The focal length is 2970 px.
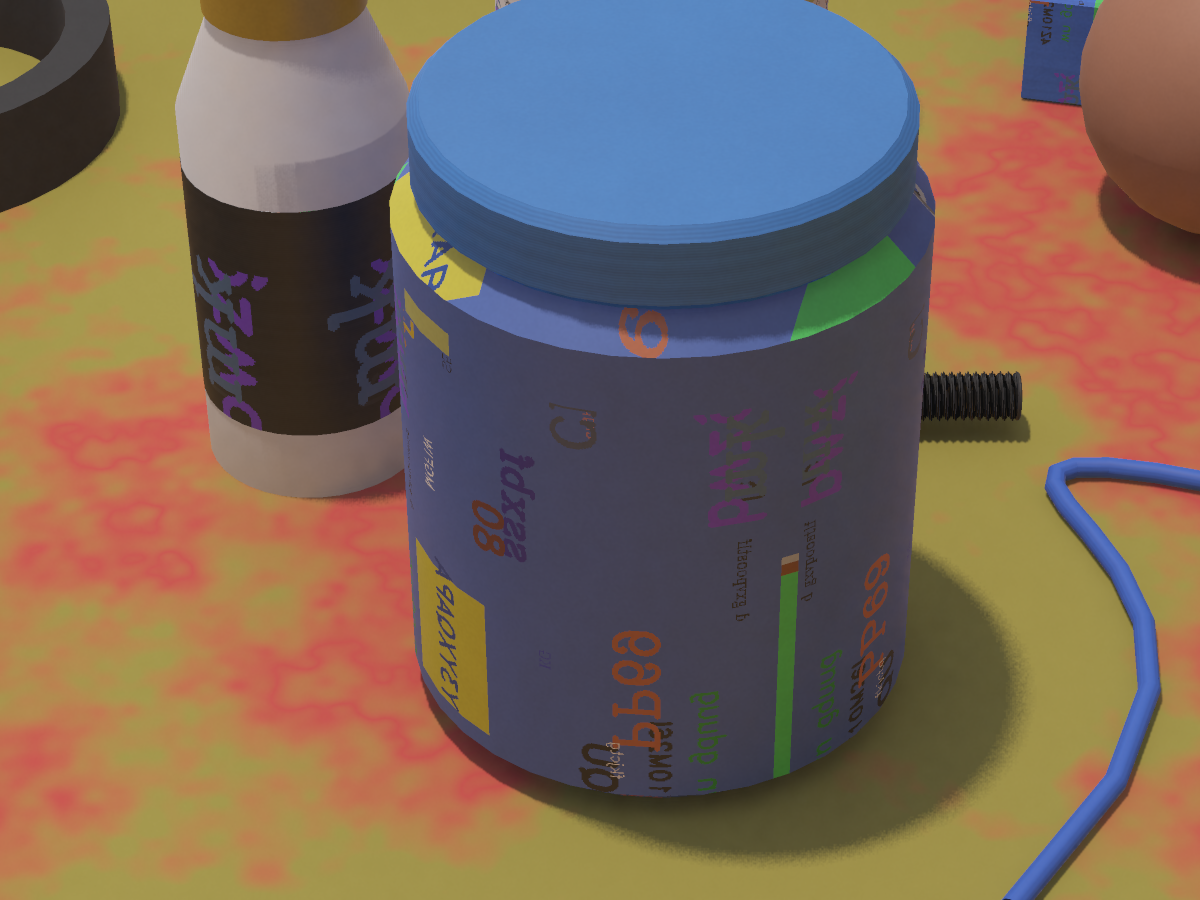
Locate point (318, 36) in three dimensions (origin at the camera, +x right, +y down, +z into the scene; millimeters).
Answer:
(-50, -73, 524)

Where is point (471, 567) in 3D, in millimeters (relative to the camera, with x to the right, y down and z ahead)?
(-21, 19, 486)

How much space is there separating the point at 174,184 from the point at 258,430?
11.7cm

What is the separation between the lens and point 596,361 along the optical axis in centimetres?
44.6

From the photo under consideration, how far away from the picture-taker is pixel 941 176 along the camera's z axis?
2.185 feet

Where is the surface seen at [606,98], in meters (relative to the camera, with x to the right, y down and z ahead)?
(0.001, -0.055, 0.466)

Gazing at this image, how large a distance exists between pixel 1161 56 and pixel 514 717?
210 millimetres

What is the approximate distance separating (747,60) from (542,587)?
0.297 feet

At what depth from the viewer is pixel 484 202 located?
1.460 feet

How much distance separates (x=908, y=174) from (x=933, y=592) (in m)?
0.115

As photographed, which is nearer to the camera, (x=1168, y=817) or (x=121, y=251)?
(x=1168, y=817)

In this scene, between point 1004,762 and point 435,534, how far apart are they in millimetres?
107

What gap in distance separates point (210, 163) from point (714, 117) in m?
0.114

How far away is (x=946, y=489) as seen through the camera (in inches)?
22.62

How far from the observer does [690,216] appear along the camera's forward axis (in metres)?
0.438

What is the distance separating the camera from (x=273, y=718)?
523 mm

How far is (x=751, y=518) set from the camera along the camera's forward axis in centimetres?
46.5

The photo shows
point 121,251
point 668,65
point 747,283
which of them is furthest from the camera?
point 121,251

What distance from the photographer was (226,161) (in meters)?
0.531

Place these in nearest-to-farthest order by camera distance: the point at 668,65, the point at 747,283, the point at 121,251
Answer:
the point at 747,283 < the point at 668,65 < the point at 121,251

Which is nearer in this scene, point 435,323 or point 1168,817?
point 435,323

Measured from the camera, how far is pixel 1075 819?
496 millimetres

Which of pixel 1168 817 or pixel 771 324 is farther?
pixel 1168 817
